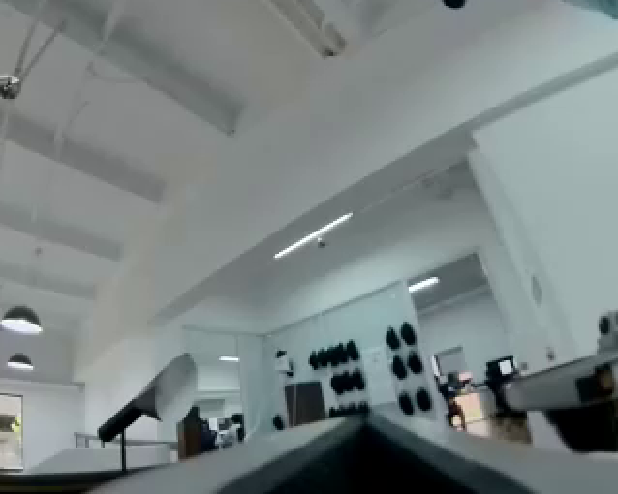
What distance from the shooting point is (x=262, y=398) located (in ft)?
13.854

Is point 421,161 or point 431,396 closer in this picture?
point 421,161

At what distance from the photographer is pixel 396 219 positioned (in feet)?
12.883

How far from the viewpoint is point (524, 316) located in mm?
2519

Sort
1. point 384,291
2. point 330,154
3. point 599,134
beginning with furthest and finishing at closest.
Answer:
point 384,291, point 330,154, point 599,134

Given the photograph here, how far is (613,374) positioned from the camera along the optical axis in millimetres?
136

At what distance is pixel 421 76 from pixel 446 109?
375 mm

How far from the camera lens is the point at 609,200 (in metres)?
0.811

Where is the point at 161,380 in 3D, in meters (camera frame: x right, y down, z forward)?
(-0.371, 0.320, 0.649)

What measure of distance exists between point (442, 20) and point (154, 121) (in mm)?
2833

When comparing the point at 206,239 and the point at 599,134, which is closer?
the point at 599,134

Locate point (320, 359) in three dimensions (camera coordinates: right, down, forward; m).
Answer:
(0.143, 1.610, 3.986)

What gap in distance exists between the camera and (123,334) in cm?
365.9

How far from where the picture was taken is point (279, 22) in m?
2.194

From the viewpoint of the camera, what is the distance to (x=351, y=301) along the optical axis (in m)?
4.008

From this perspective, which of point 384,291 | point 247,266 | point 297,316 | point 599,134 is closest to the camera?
point 599,134

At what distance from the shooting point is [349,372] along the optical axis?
367.4 centimetres

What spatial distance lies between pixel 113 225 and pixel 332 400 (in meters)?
4.104

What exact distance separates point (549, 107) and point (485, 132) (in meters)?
0.353

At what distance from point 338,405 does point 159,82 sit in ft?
13.880

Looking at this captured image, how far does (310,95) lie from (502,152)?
1.653 meters

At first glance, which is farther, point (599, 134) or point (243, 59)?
point (243, 59)

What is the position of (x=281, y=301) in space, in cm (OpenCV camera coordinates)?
(-44.8, 87.2, 467.0)
